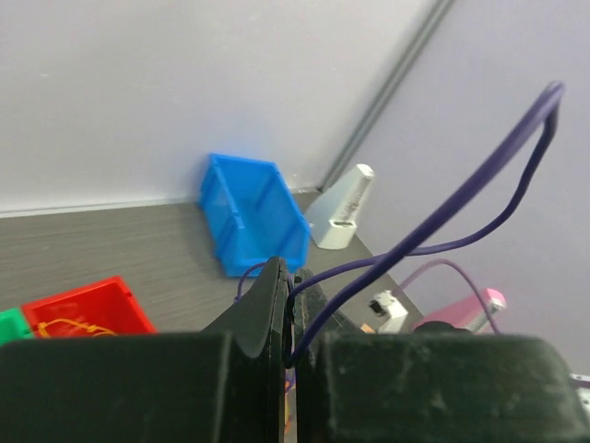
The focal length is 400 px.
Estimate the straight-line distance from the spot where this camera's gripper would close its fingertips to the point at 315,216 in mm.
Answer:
785

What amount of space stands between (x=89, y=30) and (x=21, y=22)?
0.247ft

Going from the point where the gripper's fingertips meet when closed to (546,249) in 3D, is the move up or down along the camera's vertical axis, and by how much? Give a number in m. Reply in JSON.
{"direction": "down", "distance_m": 0.036}

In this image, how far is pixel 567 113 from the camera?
28.19 inches

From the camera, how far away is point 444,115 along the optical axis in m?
0.882

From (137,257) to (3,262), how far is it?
0.186 m

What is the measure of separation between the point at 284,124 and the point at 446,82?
1.211ft

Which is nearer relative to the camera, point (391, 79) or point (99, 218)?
point (99, 218)

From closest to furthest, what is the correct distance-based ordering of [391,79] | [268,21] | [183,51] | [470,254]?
[183,51]
[268,21]
[470,254]
[391,79]

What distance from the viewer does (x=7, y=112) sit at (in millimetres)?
534

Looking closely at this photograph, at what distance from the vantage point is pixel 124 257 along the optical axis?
2.175 feet

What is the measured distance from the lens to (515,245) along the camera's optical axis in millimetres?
802

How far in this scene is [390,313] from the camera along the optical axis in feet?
1.761

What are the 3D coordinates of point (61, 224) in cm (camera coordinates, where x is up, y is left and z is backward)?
(-0.5, 38.4, -65.4)

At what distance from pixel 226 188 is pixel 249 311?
2.149ft

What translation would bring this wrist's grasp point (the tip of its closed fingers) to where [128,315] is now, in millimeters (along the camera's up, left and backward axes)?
(-106, 219, -379)

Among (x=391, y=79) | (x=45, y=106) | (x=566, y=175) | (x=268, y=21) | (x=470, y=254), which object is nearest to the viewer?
(x=45, y=106)

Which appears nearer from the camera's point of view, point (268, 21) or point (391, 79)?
point (268, 21)

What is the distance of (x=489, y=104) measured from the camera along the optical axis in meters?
0.811

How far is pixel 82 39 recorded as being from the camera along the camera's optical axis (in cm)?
52.4

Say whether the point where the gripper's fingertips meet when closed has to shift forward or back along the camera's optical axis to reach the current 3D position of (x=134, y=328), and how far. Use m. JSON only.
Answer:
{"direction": "forward", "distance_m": 0.375}

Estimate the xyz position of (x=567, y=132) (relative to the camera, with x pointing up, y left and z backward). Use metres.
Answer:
(0.163, -0.499, -0.719)

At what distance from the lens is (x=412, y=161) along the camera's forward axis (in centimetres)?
94.9

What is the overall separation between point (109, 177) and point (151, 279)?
7.86 inches

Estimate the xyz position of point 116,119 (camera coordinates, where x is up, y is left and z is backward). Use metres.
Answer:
(0.162, 0.283, -0.632)

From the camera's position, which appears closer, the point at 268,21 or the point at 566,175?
the point at 268,21

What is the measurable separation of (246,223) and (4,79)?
48.3cm
